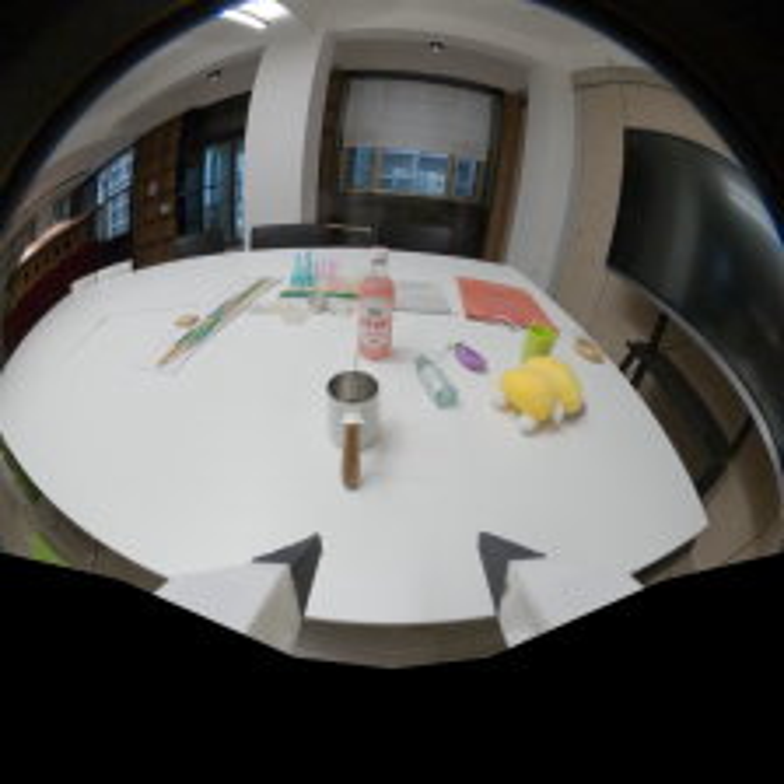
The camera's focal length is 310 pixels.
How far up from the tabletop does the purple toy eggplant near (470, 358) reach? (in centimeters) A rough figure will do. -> around 3 cm
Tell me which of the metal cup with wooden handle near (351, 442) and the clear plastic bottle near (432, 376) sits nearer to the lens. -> the metal cup with wooden handle
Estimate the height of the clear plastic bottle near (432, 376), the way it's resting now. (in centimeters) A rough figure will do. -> around 4 cm
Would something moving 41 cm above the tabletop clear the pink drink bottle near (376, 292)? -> yes
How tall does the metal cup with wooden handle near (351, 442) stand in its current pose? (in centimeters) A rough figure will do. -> around 9 cm
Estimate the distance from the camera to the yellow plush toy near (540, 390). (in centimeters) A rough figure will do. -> around 45 cm
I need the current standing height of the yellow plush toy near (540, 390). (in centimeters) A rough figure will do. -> around 9 cm
